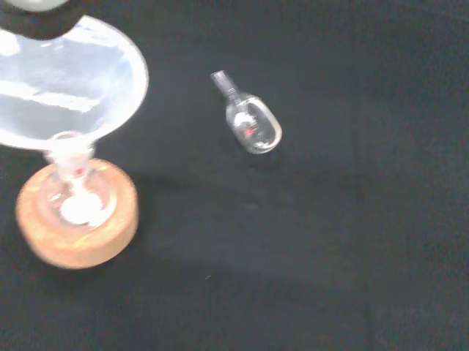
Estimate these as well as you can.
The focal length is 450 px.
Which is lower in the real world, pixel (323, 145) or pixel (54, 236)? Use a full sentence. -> The one that's lower is pixel (323, 145).
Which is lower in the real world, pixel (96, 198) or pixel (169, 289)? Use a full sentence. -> Of pixel (96, 198) and pixel (169, 289), pixel (169, 289) is lower.
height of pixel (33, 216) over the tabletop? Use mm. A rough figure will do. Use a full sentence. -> Measured up from the tabletop, pixel (33, 216) is at 31 mm.
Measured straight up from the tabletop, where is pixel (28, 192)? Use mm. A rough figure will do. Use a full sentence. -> Relative to the tabletop, the height of pixel (28, 192) is 30 mm.
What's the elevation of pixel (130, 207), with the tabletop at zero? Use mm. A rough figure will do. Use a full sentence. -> Relative to the tabletop, the height of pixel (130, 207) is 29 mm.
